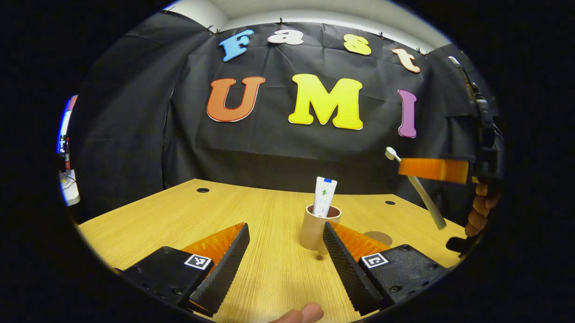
Estimate depth: pixel (235, 93).

~62.5 centimeters.

pixel (294, 176) or pixel (199, 253) nearer to camera

Pixel (199, 253).

Tell me how far it is between pixel (199, 253) and pixel (235, 93).

~73.5 centimeters.

What distance separates pixel (341, 188) from the camera?

~62.4 centimeters.

Say the depth of pixel (199, 185).

~54.7 centimeters.

If I'm looking through this camera, how far away is pixel (183, 154)?

~62.6 centimeters.

